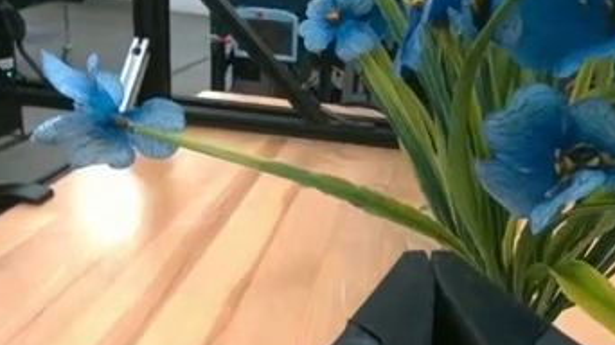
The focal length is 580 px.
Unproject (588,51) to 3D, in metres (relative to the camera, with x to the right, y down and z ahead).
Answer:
(0.044, -0.019, 0.087)

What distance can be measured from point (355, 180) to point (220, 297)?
0.844 feet

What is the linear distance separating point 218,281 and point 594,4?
387 millimetres

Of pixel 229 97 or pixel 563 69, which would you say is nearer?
pixel 563 69

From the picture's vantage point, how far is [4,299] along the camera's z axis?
1.341 feet

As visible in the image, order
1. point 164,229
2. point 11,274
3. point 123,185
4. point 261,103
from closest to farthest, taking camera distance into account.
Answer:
1. point 11,274
2. point 164,229
3. point 123,185
4. point 261,103

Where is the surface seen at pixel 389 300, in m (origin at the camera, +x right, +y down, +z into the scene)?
(0.012, 0.018, 0.081)

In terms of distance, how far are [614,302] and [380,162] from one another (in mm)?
587

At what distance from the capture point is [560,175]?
99 mm

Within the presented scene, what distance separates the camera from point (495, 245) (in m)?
0.136

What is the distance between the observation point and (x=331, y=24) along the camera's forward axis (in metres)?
0.249

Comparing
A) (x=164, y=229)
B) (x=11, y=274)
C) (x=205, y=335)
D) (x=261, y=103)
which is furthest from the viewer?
(x=261, y=103)

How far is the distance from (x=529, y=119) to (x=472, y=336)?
0.140 ft

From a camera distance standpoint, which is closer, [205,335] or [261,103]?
[205,335]

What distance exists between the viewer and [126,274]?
445mm

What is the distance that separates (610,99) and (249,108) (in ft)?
2.422

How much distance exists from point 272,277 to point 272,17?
2.411 metres

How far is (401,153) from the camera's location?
72.9 centimetres

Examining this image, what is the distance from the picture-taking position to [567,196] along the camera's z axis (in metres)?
0.093

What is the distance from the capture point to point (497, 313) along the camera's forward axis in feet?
0.248

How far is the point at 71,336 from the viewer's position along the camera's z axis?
374mm

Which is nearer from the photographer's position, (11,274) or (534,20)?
(534,20)

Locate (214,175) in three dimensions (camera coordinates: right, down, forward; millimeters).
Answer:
(-96, 3, 635)
